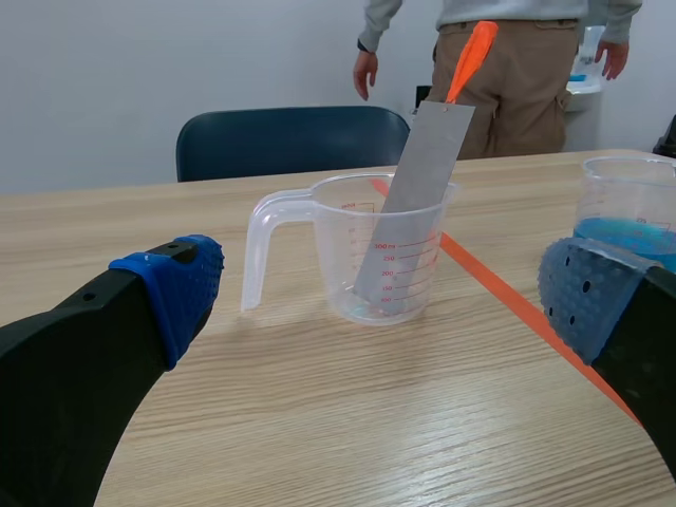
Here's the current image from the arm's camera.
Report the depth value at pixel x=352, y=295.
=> I'd say 10.5 inches.
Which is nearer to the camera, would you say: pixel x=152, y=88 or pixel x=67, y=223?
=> Pixel x=67, y=223 is closer to the camera.
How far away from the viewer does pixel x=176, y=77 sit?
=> Pixel x=176, y=77 sits about 46.6 inches away.
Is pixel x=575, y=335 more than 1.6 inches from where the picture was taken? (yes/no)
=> Yes.
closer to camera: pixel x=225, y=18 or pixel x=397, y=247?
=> I'd say pixel x=397, y=247.
